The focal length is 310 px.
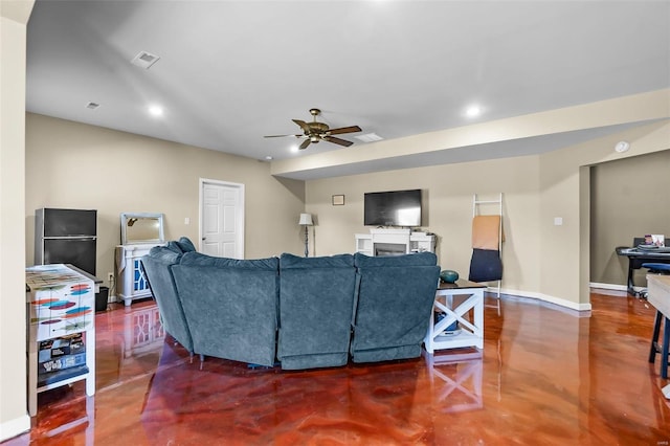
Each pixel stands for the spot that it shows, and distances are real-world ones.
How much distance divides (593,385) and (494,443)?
1.17m

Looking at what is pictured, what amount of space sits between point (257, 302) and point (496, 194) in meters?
4.44

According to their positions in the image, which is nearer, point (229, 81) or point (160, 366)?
point (160, 366)

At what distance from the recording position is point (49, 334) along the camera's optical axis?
1.90 meters

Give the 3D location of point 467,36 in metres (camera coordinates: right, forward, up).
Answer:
(0.98, 2.29, 1.38)

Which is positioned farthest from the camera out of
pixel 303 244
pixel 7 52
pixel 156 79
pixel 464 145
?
pixel 303 244

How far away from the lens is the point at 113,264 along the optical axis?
15.0 ft

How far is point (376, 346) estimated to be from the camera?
2484 millimetres

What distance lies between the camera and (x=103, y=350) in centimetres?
282

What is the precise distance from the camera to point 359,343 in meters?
2.46

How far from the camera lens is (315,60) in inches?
103

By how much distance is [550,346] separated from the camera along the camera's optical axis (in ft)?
9.66

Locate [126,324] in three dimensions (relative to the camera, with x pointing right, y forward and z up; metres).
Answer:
(-2.41, 3.56, -1.17)

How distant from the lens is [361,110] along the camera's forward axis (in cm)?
374

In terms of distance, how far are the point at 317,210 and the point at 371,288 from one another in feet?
16.9

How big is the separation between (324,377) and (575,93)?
3699 mm

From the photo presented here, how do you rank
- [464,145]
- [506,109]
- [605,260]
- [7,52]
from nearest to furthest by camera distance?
[7,52] → [506,109] → [464,145] → [605,260]

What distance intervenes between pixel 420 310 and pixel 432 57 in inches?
82.8

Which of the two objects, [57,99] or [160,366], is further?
[57,99]

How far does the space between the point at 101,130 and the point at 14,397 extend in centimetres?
391

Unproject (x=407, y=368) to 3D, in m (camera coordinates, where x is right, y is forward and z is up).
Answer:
(0.59, 2.49, -1.17)

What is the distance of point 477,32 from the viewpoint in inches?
88.7

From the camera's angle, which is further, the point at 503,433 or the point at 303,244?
the point at 303,244
